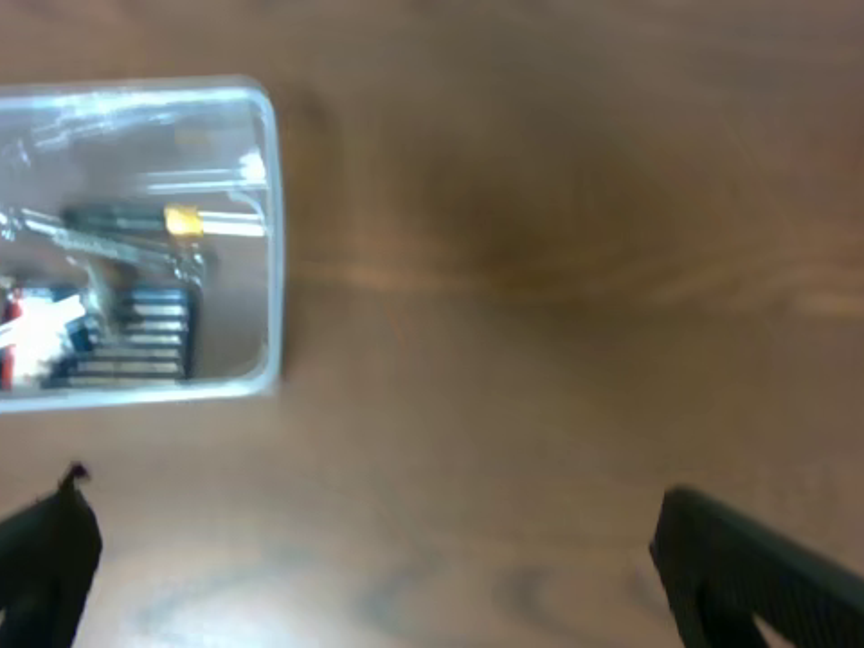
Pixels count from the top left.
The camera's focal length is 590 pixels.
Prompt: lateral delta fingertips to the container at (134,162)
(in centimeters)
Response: 18.3 to the left

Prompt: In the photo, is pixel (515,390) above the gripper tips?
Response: yes

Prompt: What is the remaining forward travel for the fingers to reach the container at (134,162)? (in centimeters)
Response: 38.0

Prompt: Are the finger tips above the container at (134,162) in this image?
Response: no

